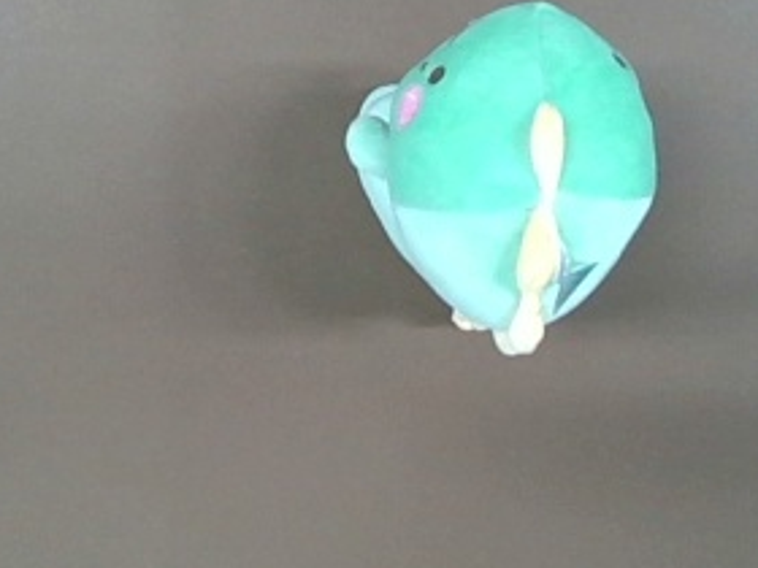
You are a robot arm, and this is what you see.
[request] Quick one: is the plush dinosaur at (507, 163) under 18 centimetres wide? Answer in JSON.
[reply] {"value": true}
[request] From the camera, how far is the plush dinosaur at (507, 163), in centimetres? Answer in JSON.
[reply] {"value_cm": 37.3}
